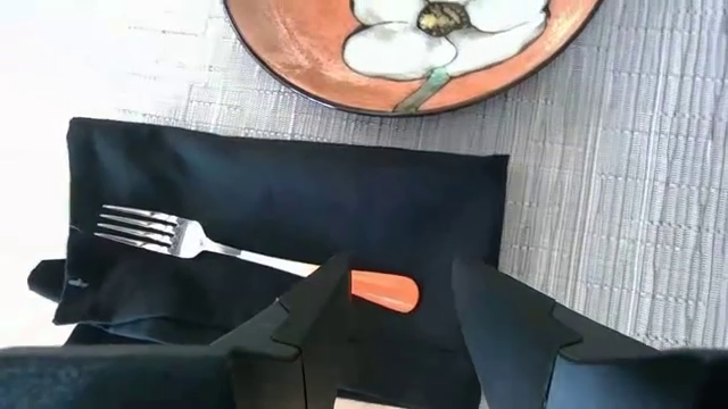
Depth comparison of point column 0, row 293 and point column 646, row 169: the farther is point column 0, row 293.
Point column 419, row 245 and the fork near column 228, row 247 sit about 9.8 cm from each other.
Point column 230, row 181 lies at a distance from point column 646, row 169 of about 20.3 cm.
